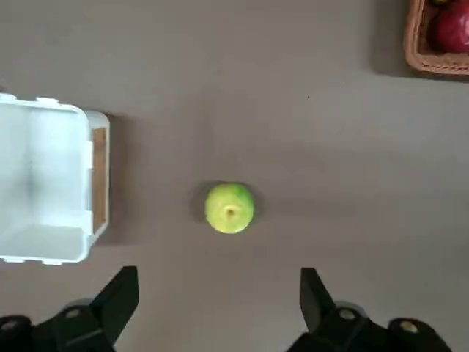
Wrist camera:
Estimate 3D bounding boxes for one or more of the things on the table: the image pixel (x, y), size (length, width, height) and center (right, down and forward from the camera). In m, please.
- green apple: [229, 207]; [0.076, 0.075, 0.064]; [-0.009, 0.048, 0.472] m

